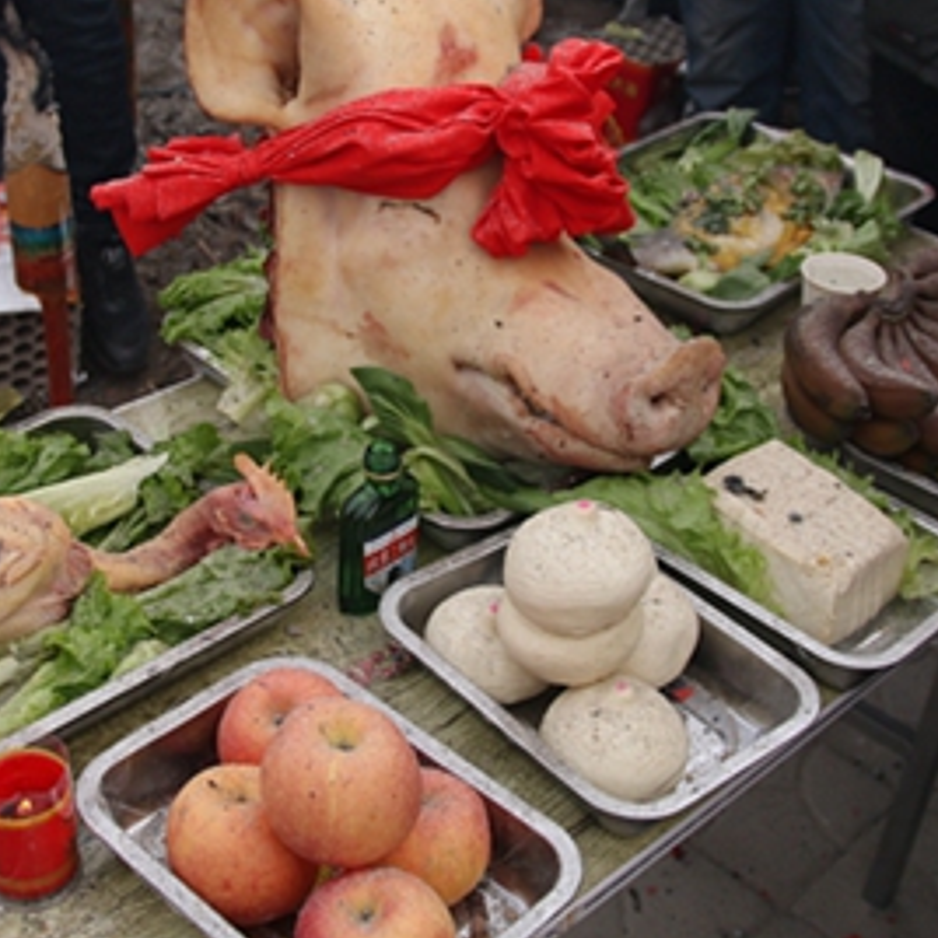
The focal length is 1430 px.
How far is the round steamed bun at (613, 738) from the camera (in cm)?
213.7
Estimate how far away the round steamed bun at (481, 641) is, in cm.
229.3
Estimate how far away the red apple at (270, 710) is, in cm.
207.2
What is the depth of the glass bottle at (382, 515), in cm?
243.2
